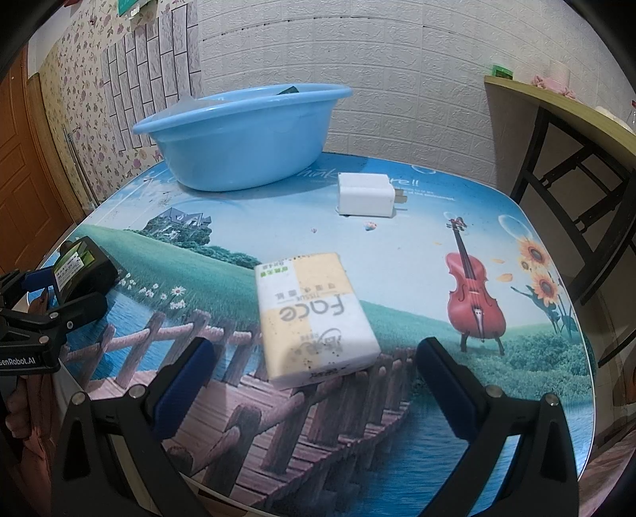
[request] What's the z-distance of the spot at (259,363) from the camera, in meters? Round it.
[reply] 0.11 m
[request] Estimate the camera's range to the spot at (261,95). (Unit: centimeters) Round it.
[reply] 31 cm
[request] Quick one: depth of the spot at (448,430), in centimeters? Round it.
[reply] 8 cm
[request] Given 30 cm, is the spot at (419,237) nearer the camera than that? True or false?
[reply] true
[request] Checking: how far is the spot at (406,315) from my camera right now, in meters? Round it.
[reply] 0.13 m
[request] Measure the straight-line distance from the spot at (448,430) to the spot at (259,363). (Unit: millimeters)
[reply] 97 mm
